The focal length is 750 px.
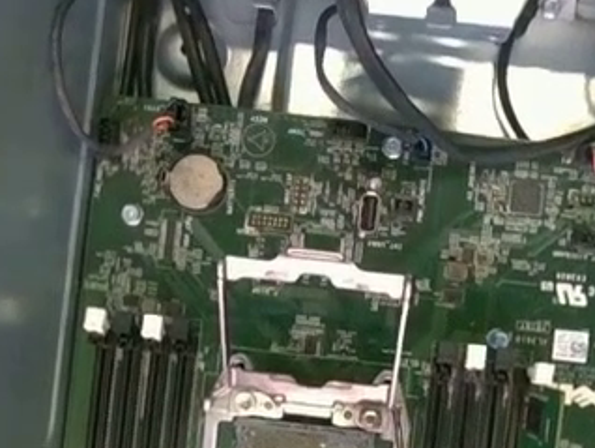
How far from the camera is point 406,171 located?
10.97 inches

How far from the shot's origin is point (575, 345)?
0.265 m

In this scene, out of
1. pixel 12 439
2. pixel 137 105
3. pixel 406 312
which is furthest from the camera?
pixel 137 105

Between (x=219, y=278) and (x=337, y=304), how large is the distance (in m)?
0.044

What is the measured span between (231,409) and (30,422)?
0.225 ft

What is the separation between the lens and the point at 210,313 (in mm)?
279

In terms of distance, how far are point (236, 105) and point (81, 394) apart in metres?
0.122

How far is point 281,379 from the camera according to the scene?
26.9cm

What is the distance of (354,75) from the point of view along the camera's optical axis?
29.8 centimetres

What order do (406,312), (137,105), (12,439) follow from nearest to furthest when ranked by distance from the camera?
(12,439)
(406,312)
(137,105)

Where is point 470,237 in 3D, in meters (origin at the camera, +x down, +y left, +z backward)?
(0.005, -0.065, -0.274)

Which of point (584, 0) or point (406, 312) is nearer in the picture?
point (406, 312)

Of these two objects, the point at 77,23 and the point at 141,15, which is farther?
the point at 141,15

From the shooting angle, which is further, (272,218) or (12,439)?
(272,218)

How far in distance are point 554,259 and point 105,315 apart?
0.165 metres

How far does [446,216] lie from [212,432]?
0.118 meters

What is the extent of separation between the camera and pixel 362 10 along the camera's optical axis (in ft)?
0.691

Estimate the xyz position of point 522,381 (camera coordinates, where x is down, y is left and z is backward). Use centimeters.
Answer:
(5.7, -8.1, -25.8)

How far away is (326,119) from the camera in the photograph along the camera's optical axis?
0.931 ft

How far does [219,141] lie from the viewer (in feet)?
0.941

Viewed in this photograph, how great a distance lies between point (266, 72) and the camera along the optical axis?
0.303 metres

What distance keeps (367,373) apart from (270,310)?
0.142 ft

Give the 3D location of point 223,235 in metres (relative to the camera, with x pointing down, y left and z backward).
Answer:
(0.005, 0.027, -0.282)
